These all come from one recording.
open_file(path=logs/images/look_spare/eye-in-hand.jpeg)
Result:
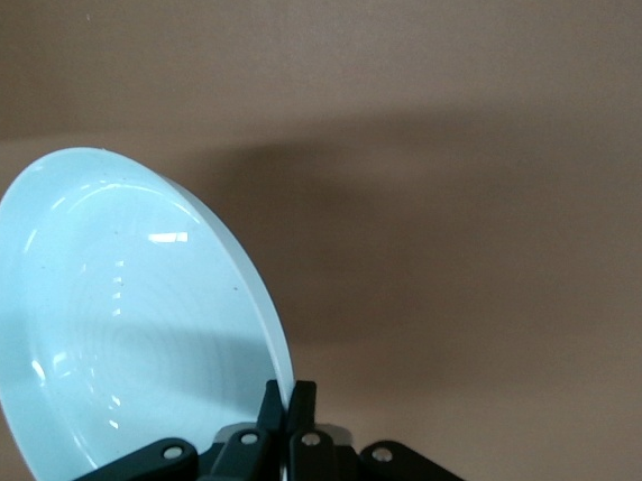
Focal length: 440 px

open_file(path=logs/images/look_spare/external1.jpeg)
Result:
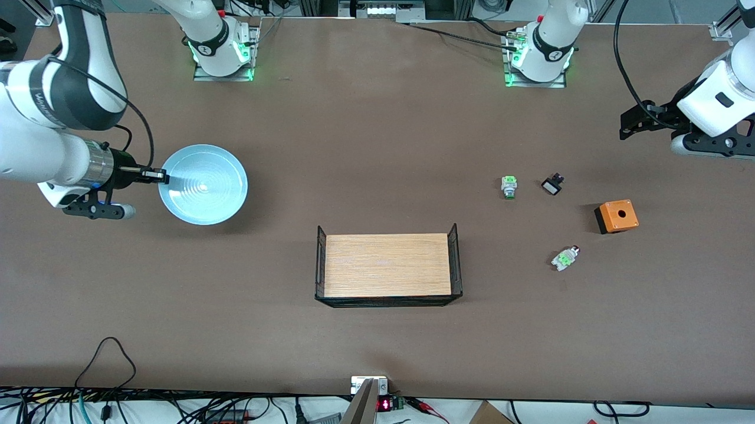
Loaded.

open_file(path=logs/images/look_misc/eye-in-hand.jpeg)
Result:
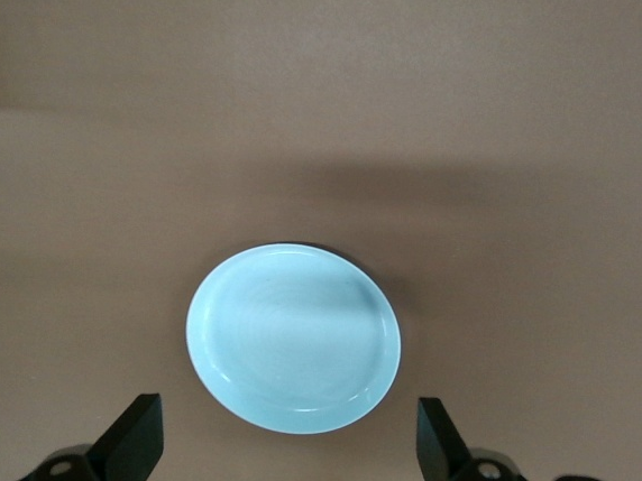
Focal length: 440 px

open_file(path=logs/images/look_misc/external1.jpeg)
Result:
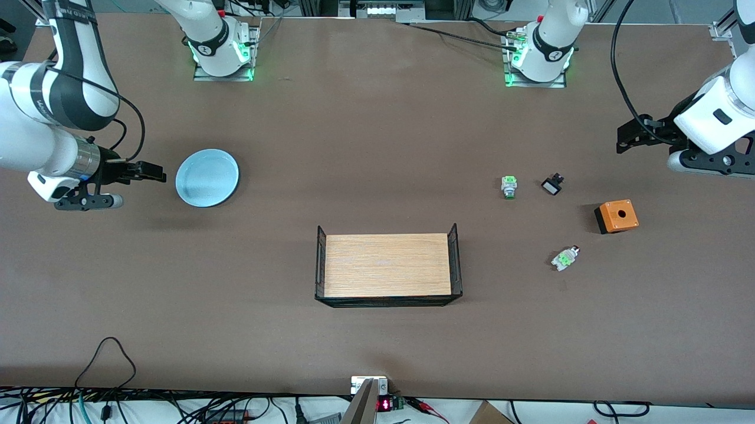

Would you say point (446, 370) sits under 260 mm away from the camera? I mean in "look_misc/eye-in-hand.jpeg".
no
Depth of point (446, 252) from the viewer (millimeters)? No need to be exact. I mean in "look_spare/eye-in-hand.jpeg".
Close to 392 mm.
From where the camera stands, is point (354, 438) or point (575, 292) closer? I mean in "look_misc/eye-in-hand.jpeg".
The nearer one is point (575, 292).
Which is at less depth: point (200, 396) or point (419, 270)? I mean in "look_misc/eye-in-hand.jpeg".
That would be point (419, 270).
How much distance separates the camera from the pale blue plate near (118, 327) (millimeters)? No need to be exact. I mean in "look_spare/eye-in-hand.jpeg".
It's 229 mm away.
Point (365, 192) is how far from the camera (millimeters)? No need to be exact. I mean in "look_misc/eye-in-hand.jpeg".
It's about 342 mm away.
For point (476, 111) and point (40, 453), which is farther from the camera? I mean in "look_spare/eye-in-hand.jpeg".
It's point (476, 111).
